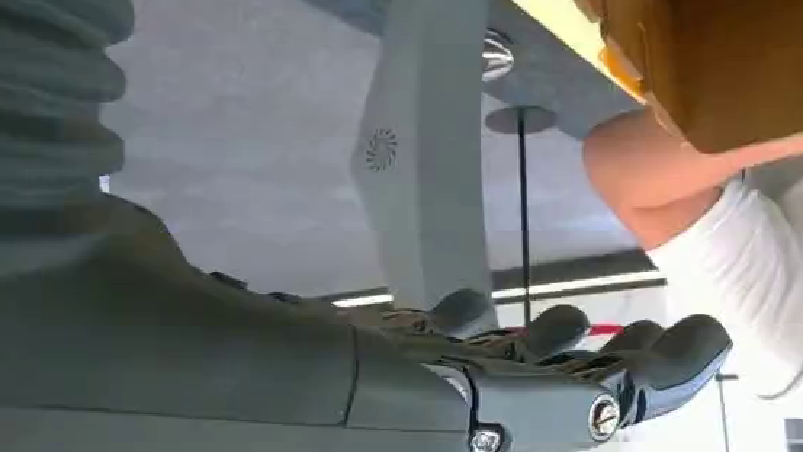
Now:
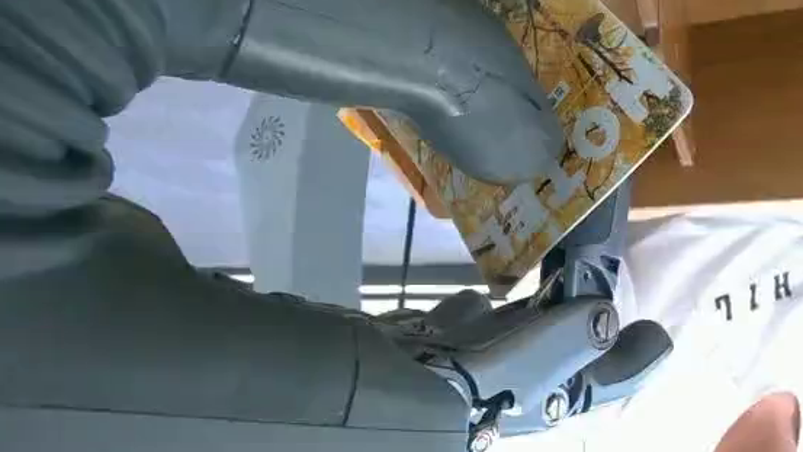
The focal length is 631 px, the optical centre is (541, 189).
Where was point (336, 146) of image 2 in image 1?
[447, 150]
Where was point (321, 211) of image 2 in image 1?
[443, 216]
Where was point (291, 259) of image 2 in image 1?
[421, 270]
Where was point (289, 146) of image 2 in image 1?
[403, 154]
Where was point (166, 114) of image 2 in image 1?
[282, 154]
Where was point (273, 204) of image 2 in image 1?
[397, 215]
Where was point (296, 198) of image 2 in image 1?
[418, 206]
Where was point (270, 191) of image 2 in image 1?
[392, 203]
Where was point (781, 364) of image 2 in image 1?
out of view
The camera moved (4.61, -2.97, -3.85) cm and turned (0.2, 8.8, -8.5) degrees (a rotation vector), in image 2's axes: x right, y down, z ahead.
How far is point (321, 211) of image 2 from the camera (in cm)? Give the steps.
Same point in image 1: (443, 216)
Lens distortion: small
Corrected for the turn = (443, 216) rotated by (-0.2, -8.8, 8.5) degrees = (338, 197)
Disparity in x = 338 - 321 = 17 px
Pixels from centre = 338 - 541 = -203 px
Depth = (focal length * move right - pixels from centre * move ahead) / disparity = (631 * 4.61 - (-203) * (-3.85)) / 17 = (2908.91 - 781.55) / 17 = 2127.36 / 17 = 125.1 cm
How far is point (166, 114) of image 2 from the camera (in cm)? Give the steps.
Same point in image 1: (282, 154)
Lens distortion: small
Corrected for the turn = (282, 154) rotated by (-0.2, -8.8, 8.5) degrees = (169, 105)
Disparity in y = 105 - 114 = -9 px, too small to triangulate
Estimated depth: about 259.6 cm
